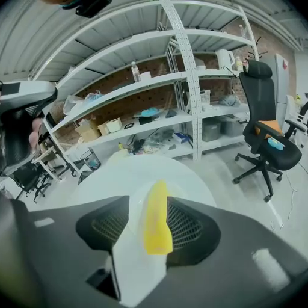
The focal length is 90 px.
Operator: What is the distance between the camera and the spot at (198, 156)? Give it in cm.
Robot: 108.8
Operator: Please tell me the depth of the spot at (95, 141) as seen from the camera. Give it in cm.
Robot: 97.2
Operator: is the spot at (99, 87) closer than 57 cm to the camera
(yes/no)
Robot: No
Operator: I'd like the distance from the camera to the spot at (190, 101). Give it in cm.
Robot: 75.1
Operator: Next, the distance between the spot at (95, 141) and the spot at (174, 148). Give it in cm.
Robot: 100.3
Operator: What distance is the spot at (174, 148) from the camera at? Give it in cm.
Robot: 115.4
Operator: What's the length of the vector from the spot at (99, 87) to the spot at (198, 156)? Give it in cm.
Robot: 177.8
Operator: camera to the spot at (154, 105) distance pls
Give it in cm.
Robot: 132.0
